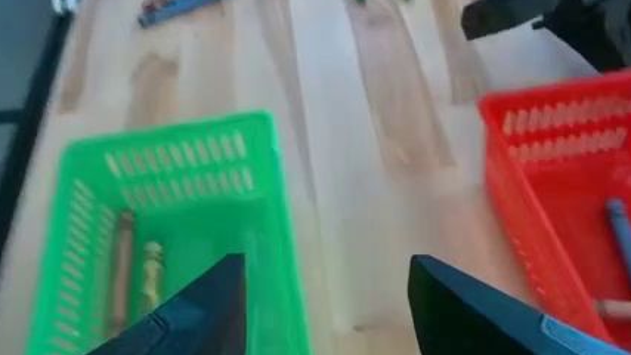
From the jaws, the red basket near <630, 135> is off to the right as seen in the photo.
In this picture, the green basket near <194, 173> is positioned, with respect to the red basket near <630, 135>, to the left.
